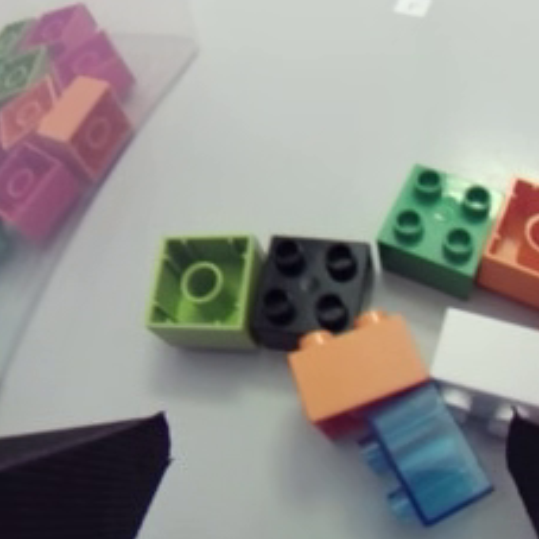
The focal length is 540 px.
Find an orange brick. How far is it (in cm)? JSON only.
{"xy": [354, 366], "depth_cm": 13.5}
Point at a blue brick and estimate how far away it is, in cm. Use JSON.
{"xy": [430, 454], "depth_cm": 12.4}
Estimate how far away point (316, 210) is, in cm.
19.2
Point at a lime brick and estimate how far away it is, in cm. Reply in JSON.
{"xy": [205, 288], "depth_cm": 16.9}
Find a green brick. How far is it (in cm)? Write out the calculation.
Position in the image: (442, 224)
Edges: (387, 213), (484, 246)
Size in pixels = √((484 − 387)² + (246 − 213)²) = 102 px
Actual size ≈ 3.1 cm
Distance = focal length × actual size ÷ size in pixels = 540 × 3.1 ÷ 102 = 16.4 cm
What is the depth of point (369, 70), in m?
0.22
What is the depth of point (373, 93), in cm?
21.0
